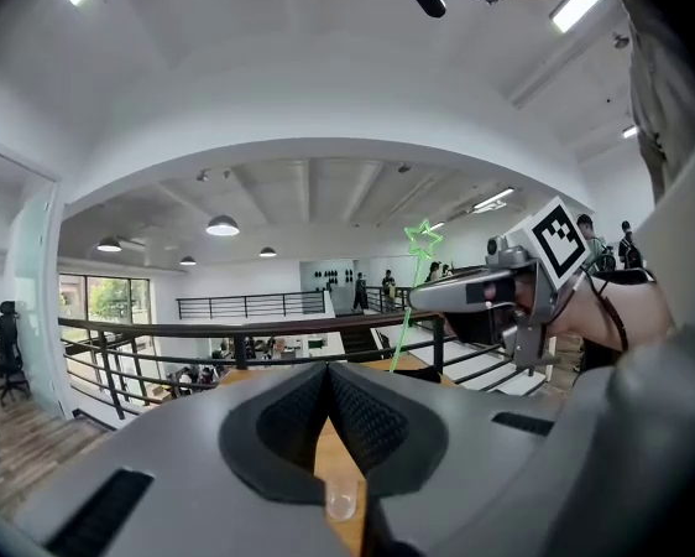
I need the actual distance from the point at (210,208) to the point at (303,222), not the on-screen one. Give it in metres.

About 3.08 m.

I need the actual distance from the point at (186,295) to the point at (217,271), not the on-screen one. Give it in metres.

About 1.70 m.

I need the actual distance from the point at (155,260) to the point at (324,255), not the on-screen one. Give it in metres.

About 5.47 m.

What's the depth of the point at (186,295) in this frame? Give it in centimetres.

About 586 cm.

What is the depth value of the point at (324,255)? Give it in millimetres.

About 6850 mm.

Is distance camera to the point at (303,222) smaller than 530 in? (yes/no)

Yes.

